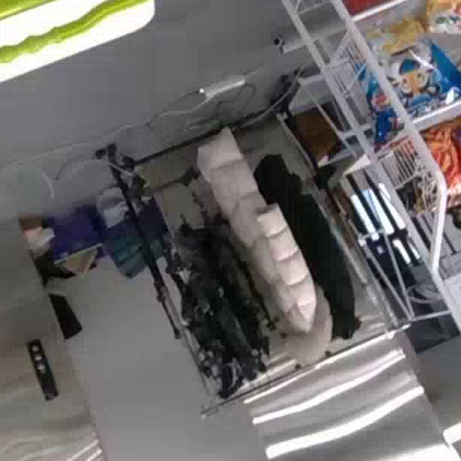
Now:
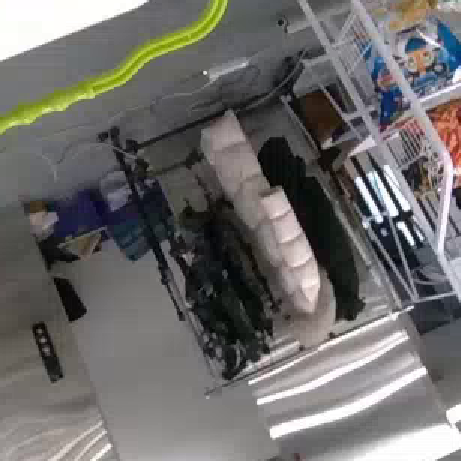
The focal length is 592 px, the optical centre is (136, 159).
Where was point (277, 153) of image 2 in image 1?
[272, 171]
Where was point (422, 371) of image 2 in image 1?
[419, 390]
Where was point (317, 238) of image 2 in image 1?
[313, 255]
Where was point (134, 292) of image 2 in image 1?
[130, 309]
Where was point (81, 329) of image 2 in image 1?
[77, 347]
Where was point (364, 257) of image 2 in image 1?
[359, 275]
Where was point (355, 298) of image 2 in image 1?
[351, 316]
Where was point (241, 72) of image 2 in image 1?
[237, 91]
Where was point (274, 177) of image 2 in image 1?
[270, 195]
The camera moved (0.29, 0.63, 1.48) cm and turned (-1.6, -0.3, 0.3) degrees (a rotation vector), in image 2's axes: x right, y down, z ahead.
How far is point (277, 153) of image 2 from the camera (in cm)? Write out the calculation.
In image 1: (272, 171)
Lens distortion: small
Without the rotation = (272, 171) rotated by (1.6, 0.3, -0.3) degrees = (275, 154)
Shift in x = 275 - 277 = -2 px, too small to triangulate
Estimated depth ~ 343.1 cm
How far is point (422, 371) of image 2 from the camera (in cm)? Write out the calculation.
In image 1: (419, 390)
Lens distortion: small
Without the rotation = (419, 390) rotated by (1.6, 0.3, -0.3) degrees = (421, 370)
Shift in x = 421 - 422 = -1 px, too small to triangulate
Estimated depth ~ 348.8 cm
